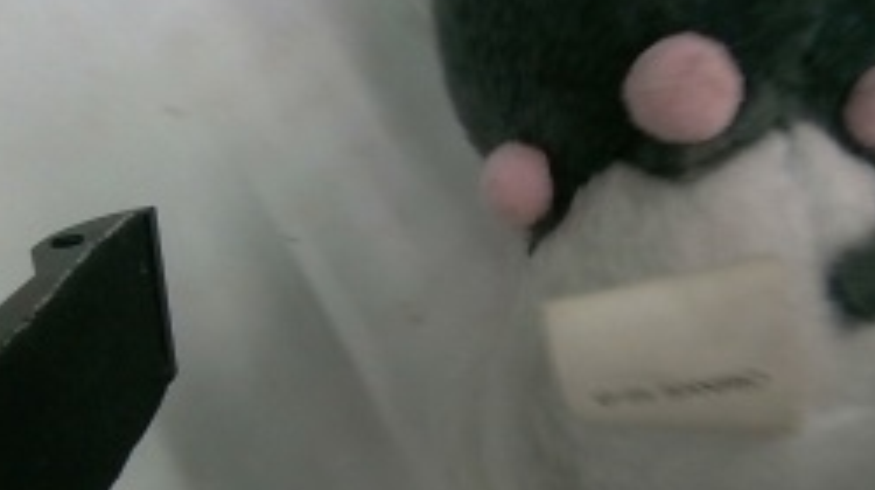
Q1. What is the real-world size of the paper label at its longest (centimeters)?
A1. 2.0 cm

Q2. Give me the depth of the paper label. Measure in centimeters.
A2. 5.8 cm

